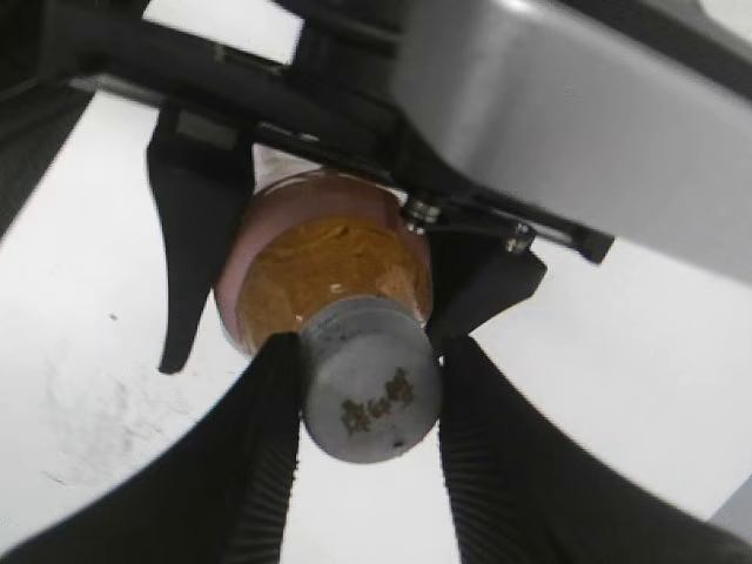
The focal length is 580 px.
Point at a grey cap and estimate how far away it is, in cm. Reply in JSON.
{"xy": [371, 404], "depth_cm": 10.8}
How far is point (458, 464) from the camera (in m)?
0.100
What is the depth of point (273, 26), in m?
0.285
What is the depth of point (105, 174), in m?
0.288
